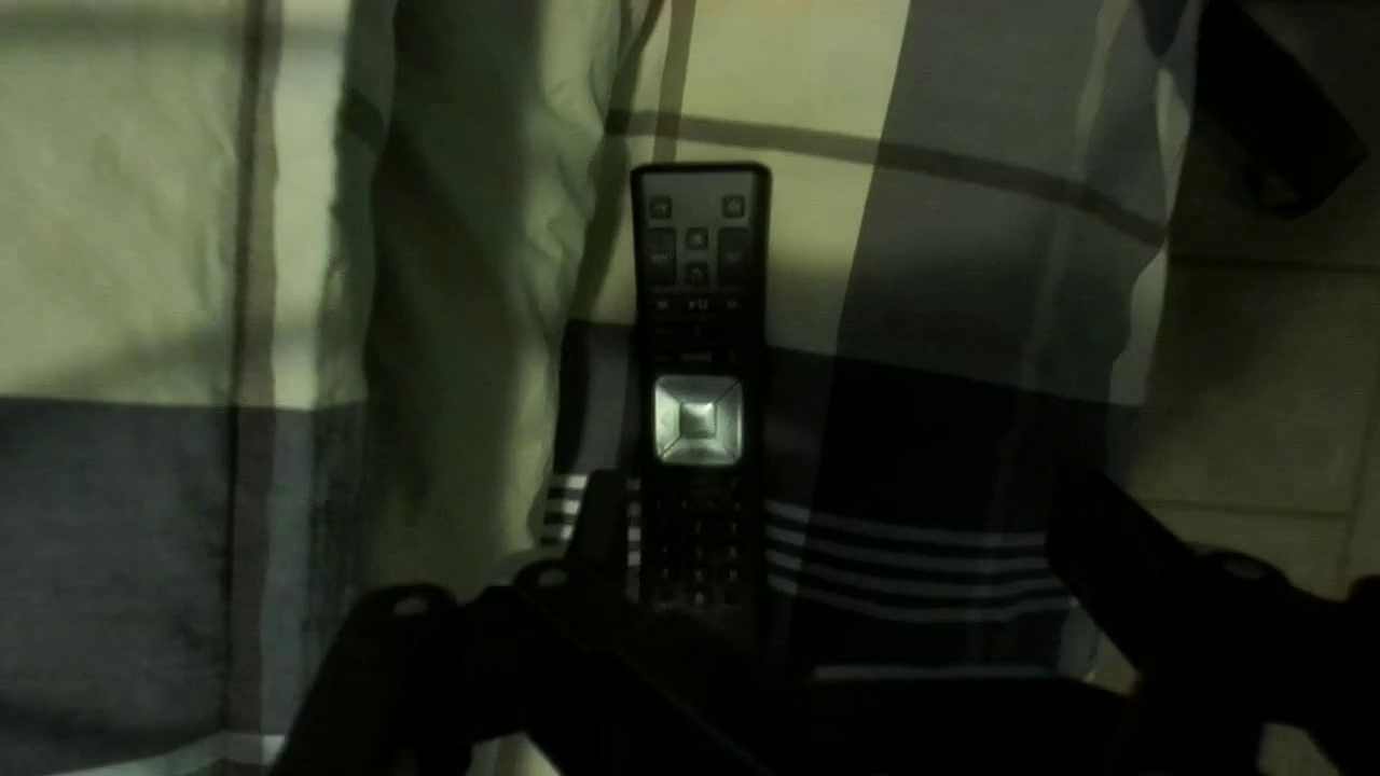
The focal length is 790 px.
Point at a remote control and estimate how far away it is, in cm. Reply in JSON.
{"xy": [698, 322], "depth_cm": 29.0}
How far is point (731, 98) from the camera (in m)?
0.280
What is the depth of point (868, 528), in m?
0.296
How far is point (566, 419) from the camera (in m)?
0.305
